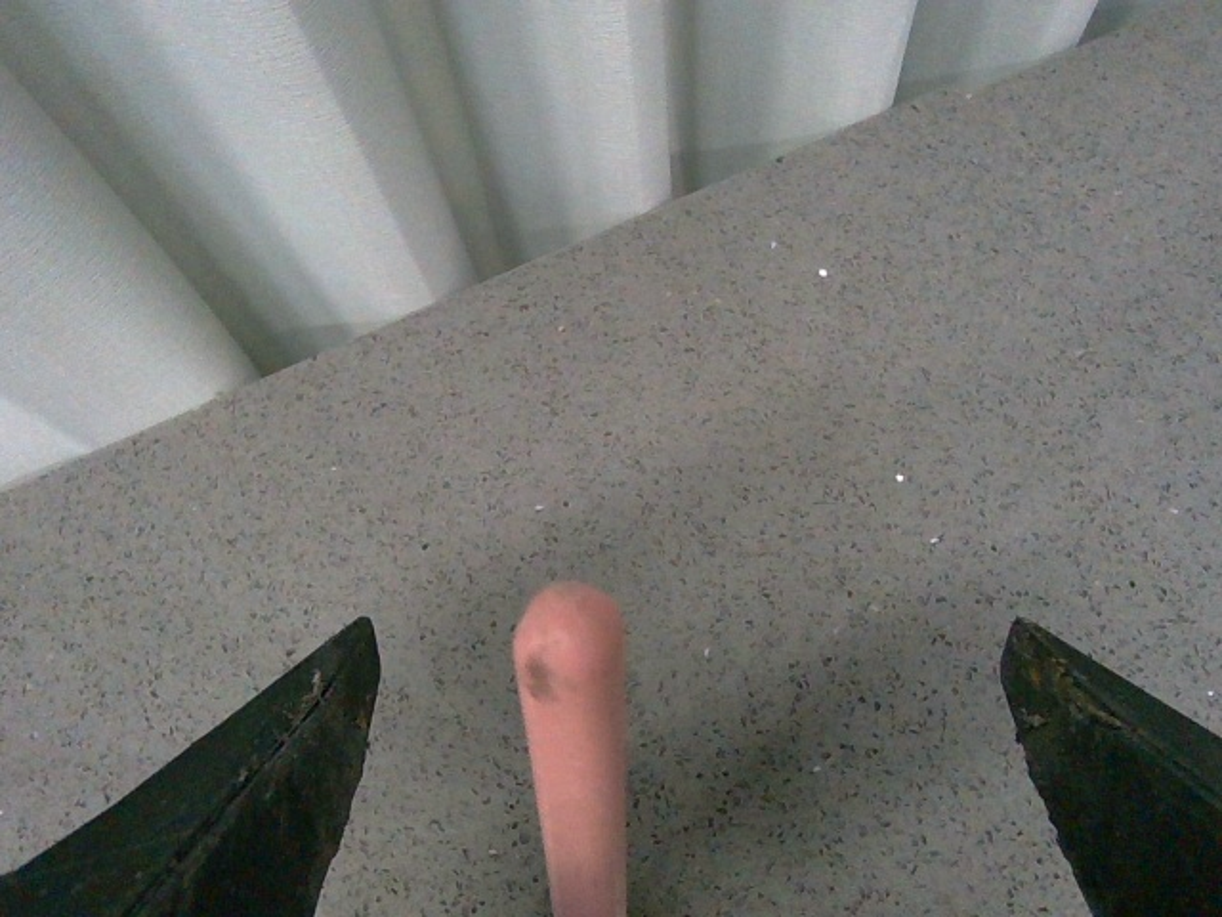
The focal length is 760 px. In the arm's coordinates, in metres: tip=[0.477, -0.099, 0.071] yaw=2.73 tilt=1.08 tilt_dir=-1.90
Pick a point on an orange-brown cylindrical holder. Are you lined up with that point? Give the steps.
Orange-brown cylindrical holder: at (569, 631)
Spot straight below the gripper: (712, 809)
Gap right in the picture: about -0.004 m
Gap up in the picture: about -0.015 m (measured parallel to the ground, though from here the point appears above the landing spot)
Picture right, in the arm's axes = (cos(yaw), sin(yaw)) = (cos(2.73), sin(2.73)) = (-0.916, 0.400)
Picture up, in the arm's axes = (-sin(yaw), cos(yaw)) = (-0.400, -0.916)
Move = gap right * picture right + gap up * picture up = -0.004 * (-0.916, 0.400) + (-0.015) * (-0.400, -0.916) = (0.010, 0.012) m
New position = tip + move = (0.477, -0.099) + (0.010, 0.012) = (0.487, -0.087) m
Length of the move = sqrt(0.010^2 + 0.012^2) = 0.016 m
Lined up (within 0.02 m)? 0.016 < 0.02, so yes
